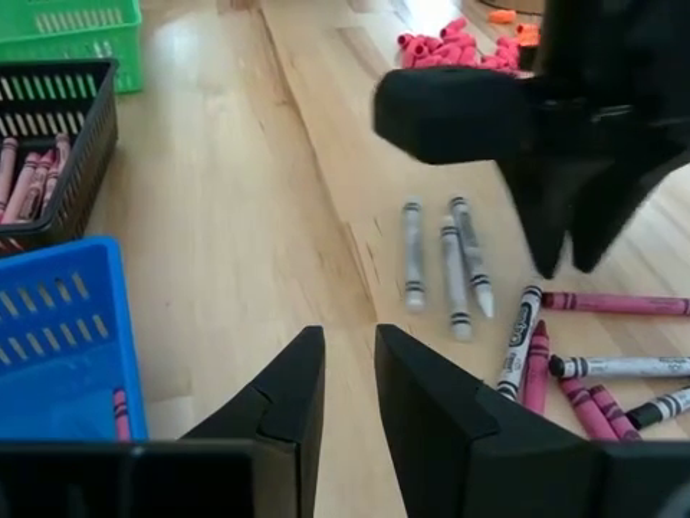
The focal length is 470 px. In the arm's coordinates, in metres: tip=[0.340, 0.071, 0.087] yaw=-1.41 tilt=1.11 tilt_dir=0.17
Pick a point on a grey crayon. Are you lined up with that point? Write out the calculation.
Grey crayon: pixel (679, 366)
Going straight down, the gripper lands at: (338, 482)
Gap right in the picture ≈ 0.155 m
Gap up in the picture ≈ 0.048 m
Picture right, in the arm's axes = (cos(yaw), sin(yaw)) = (cos(-1.41), sin(-1.41)) = (0.160, -0.987)
Picture up, in the arm's axes = (-sin(yaw), cos(yaw)) = (0.987, 0.160)
Move = gap right × picture right + gap up × picture up = 0.155 × (0.160, -0.987) + 0.048 × (0.987, 0.160) = (0.072, -0.145) m
Target = tip + move = (0.340, 0.071) + (0.072, -0.145) = (0.412, -0.074) m
Distance to move = √(0.072² + (-0.145)²) = 0.162 m
Lined up (within 0.02 m)? 0.162 ≥ 0.02, so no
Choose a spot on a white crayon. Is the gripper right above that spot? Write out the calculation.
White crayon: pixel (462, 328)
Going straight down, the gripper lands at: (338, 482)
Gap right in the picture ≈ 0.062 m
Gap up in the picture ≈ 0.072 m
Picture right, in the arm's axes = (cos(yaw), sin(yaw)) = (cos(-1.41), sin(-1.41)) = (0.160, -0.987)
Picture up, in the arm's axes = (-sin(yaw), cos(yaw)) = (0.987, 0.160)
Move = gap right × picture right + gap up × picture up = 0.062 × (0.160, -0.987) + 0.072 × (0.987, 0.160) = (0.081, -0.050) m
Target = tip + move = (0.340, 0.071) + (0.081, -0.050) = (0.421, 0.021) m
Distance to move = √(0.081² + (-0.050)²) = 0.095 m
Lined up (within 0.02 m)? 0.095 ≥ 0.02, so no
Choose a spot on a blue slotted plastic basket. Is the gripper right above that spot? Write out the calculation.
Blue slotted plastic basket: pixel (15, 324)
Going straight down, the gripper lands at: (338, 482)
Gap right in the picture ≈ -0.136 m
Gap up in the picture ≈ 0.053 m
Picture right, in the arm's axes = (cos(yaw), sin(yaw)) = (cos(-1.41), sin(-1.41)) = (0.160, -0.987)
Picture up, in the arm's axes = (-sin(yaw), cos(yaw)) = (0.987, 0.160)
Move = gap right × picture right + gap up × picture up = -0.136 × (0.160, -0.987) + 0.053 × (0.987, 0.160) = (0.031, 0.143) m
Target = tip + move = (0.340, 0.071) + (0.031, 0.143) = (0.371, 0.214) m
Distance to move = √(0.031² + 0.143²) = 0.146 m
Lined up (within 0.02 m)? 0.146 ≥ 0.02, so no
